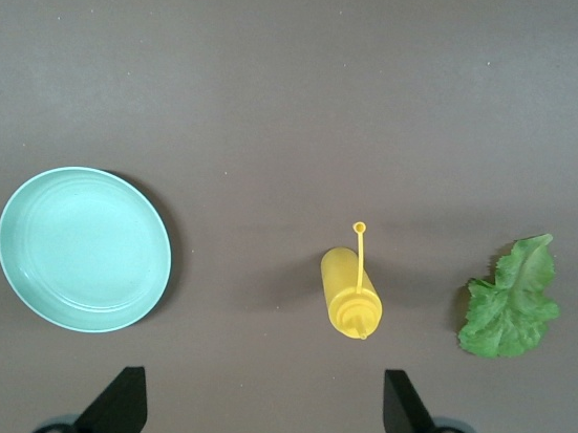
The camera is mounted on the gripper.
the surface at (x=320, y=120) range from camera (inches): 18.1
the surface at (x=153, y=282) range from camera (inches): 19.1
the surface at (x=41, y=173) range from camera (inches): 17.7
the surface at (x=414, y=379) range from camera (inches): 20.6
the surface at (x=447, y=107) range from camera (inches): 18.0
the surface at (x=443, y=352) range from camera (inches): 20.3
